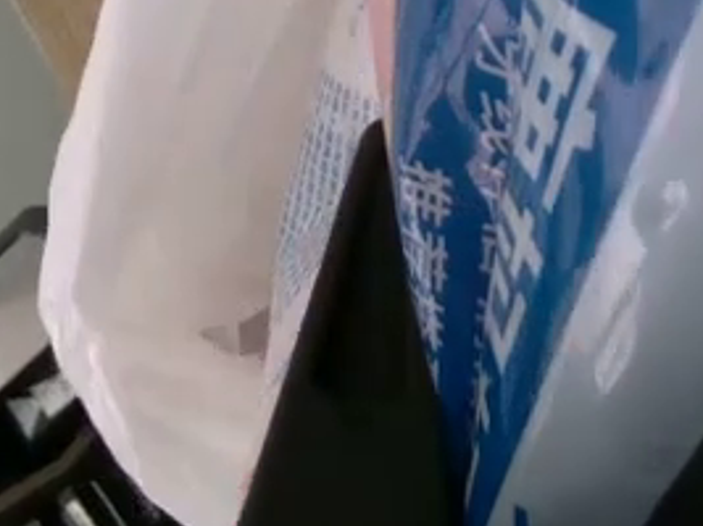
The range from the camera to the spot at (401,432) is 0.072 m.
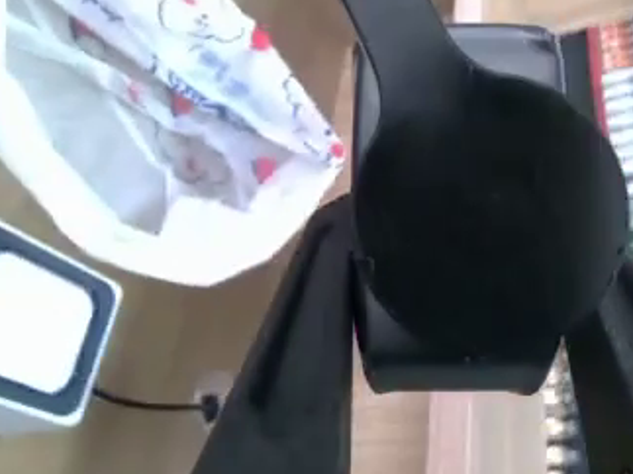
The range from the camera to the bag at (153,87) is 0.564 m.
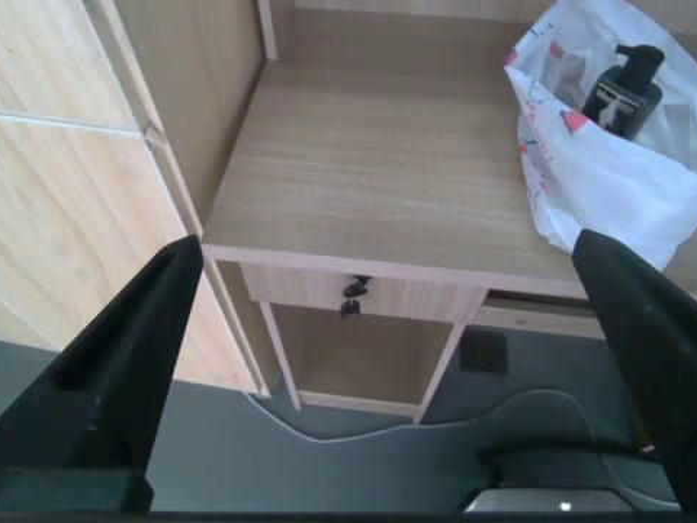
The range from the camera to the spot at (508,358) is 1.206 m.
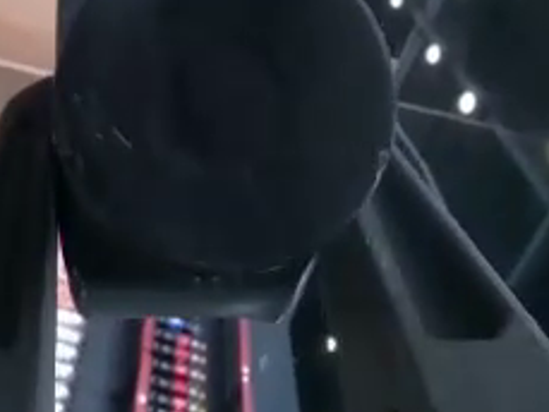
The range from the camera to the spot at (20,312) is 0.083 m.
